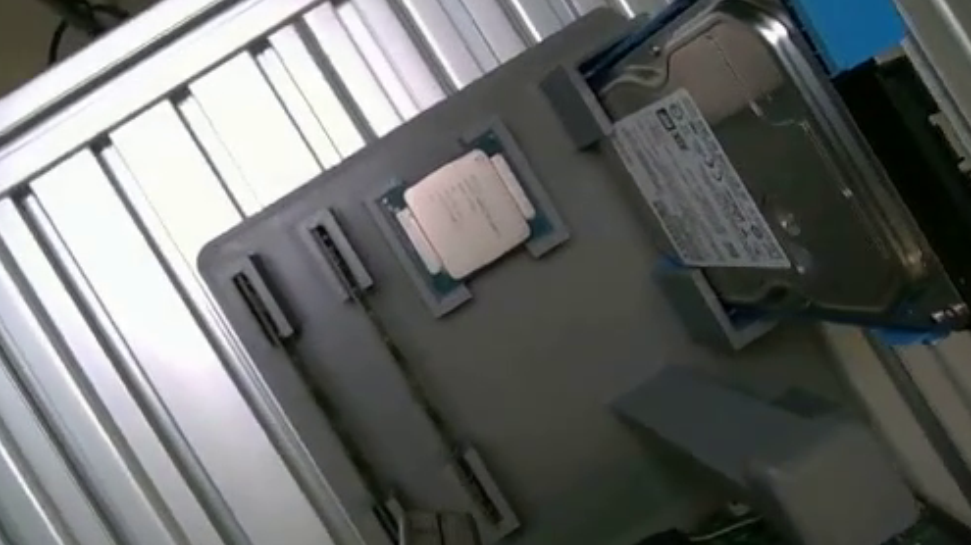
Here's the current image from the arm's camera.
Need the closer of the square silver processor chip and the blue bracket to the camera.
Answer:
blue bracket
Check whether the width of the square silver processor chip is under 90 millimeters. (Y/N)
Answer:
Y
What's the as-the-crow-flies distance from the blue bracket at pixel [846, 4] to the square silver processor chip at pixel [467, 212]? (Unit: millimetres) A rough figure will do. Digits only.
Answer:
160
